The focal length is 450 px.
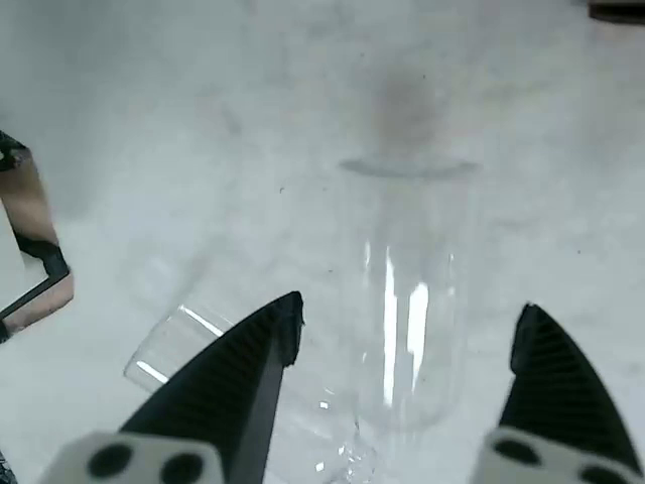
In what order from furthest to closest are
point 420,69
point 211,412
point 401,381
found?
point 401,381, point 420,69, point 211,412

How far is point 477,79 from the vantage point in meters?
0.151

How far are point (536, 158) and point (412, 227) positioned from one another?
0.164ft

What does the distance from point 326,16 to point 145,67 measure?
2.82 inches

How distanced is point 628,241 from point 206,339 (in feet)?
0.608

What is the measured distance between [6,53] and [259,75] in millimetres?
106

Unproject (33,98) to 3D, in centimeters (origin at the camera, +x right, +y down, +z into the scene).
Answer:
(-12.2, -5.9, 18.6)

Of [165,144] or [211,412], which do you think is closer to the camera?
[211,412]

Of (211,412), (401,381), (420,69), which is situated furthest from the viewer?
(401,381)

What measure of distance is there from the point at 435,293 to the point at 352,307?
1.45 inches

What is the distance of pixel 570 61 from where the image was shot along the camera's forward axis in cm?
14.4

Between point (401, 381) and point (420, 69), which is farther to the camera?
point (401, 381)

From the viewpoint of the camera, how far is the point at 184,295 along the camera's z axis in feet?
0.699

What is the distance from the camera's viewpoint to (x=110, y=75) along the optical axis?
6.93 inches

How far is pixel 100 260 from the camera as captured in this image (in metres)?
0.212

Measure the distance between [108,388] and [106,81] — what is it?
0.534 ft

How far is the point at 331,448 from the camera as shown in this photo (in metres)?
0.237

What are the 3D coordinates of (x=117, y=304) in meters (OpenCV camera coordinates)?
(-0.104, 0.030, 0.222)

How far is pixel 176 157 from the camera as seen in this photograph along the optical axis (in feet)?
0.603

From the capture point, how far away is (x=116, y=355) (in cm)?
23.7

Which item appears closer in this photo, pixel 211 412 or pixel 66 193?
pixel 211 412

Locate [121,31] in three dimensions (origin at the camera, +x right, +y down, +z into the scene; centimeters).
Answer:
(-7.8, -7.7, 16.8)

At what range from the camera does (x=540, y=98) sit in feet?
0.493
